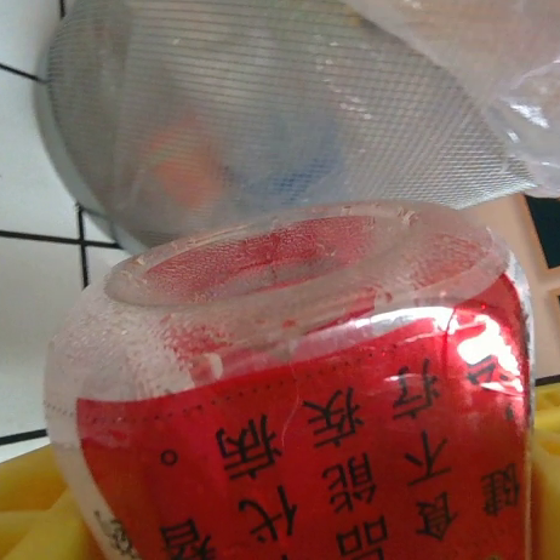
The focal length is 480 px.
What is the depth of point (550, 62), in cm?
13.9
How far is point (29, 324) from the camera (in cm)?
23.6
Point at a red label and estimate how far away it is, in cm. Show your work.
Location: (378, 450)
Edge pixels: (79, 420), (527, 420)
Span in the image = 527 - 79 = 448 px
Physical span ≈ 5.1 cm
Depth = focal length × physical span / span in the image = 480 × 5.1 / 448 = 5.5 cm
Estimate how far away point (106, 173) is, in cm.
25.5
